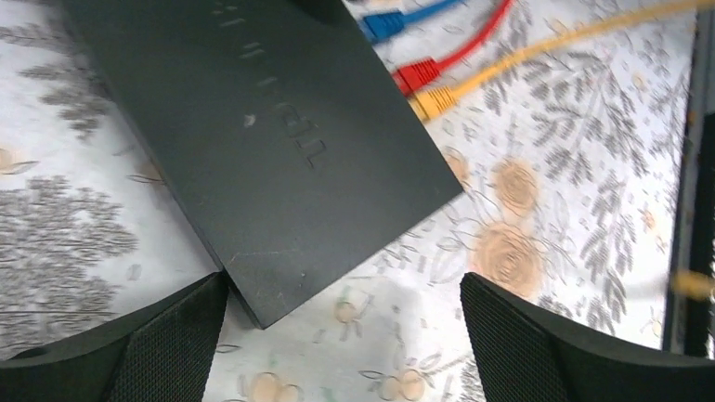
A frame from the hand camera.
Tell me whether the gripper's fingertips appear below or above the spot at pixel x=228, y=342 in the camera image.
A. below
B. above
B.
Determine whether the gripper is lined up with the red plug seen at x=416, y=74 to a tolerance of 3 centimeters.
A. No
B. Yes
A.
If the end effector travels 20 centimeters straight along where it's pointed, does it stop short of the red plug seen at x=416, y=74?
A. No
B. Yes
A.
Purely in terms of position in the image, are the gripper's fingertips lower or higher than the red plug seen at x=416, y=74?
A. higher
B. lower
B.
